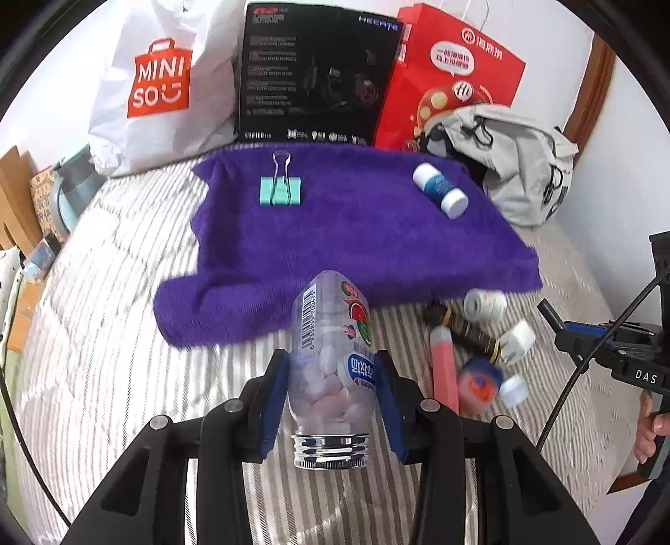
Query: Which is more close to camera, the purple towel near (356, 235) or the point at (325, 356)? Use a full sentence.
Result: Comparing the purple towel near (356, 235) and the point at (325, 356), the smaller distance from the camera belongs to the point at (325, 356).
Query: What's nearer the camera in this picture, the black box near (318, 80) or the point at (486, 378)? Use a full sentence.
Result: Between the black box near (318, 80) and the point at (486, 378), the one that comes first in depth is the point at (486, 378).
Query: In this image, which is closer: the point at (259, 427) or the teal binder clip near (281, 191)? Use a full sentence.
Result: Comparing how far the point at (259, 427) and the teal binder clip near (281, 191) are from the camera, the nearer is the point at (259, 427).
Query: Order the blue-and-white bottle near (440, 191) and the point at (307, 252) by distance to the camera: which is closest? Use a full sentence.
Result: Between the blue-and-white bottle near (440, 191) and the point at (307, 252), the one more in the foreground is the point at (307, 252).
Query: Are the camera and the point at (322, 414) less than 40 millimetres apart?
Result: No.
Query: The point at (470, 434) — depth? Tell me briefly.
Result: The point at (470, 434) sits 65 millimetres from the camera.
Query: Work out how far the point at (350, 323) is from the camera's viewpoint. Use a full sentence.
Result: From where the picture was taken, the point at (350, 323) is about 106 millimetres away.
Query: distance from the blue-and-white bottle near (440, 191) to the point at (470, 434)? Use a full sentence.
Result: Measured in 3D, the distance from the blue-and-white bottle near (440, 191) to the point at (470, 434) is 281 millimetres.
